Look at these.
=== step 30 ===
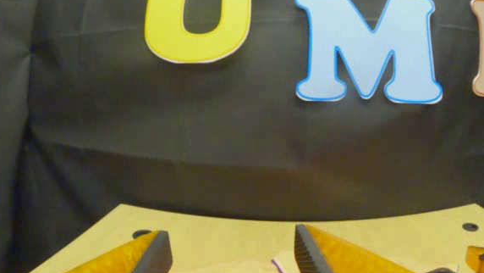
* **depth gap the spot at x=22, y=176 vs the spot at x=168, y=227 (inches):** 4
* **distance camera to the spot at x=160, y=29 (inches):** 28
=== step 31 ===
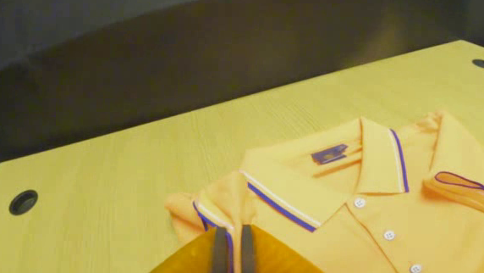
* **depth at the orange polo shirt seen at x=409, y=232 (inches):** 7
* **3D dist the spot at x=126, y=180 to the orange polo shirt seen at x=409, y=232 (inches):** 12
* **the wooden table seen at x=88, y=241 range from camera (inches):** 9
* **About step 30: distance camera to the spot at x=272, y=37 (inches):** 26
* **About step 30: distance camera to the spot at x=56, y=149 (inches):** 31
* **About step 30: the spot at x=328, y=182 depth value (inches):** 27
